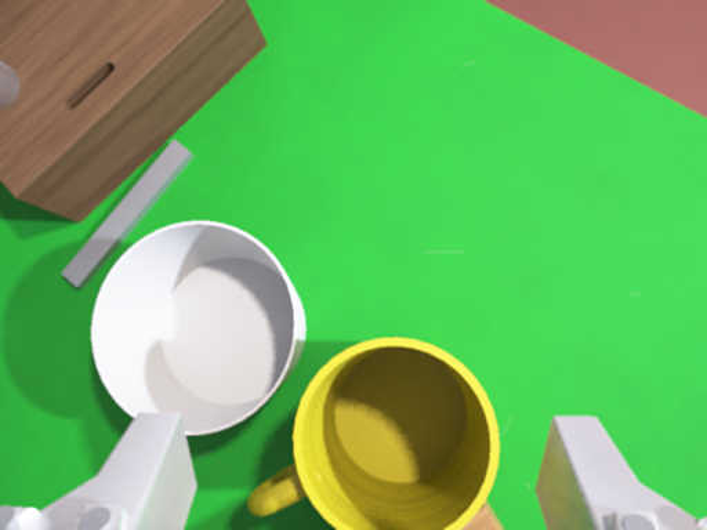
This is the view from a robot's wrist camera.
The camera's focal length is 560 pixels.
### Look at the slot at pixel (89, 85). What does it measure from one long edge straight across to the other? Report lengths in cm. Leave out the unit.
0.7

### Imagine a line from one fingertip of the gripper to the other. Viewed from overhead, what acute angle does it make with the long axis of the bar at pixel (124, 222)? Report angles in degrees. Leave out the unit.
51

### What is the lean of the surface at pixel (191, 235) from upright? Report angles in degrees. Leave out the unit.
7

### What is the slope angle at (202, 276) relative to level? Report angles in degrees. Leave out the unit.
1

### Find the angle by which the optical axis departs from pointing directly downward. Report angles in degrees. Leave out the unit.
11

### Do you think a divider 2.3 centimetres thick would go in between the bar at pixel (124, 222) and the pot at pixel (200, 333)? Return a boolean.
True

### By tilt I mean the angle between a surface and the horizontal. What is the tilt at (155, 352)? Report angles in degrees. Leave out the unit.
82

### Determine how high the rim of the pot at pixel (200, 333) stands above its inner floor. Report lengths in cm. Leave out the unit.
5.7

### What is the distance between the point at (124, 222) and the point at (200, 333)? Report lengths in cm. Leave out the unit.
8.2

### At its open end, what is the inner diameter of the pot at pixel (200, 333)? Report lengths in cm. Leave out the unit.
9.9

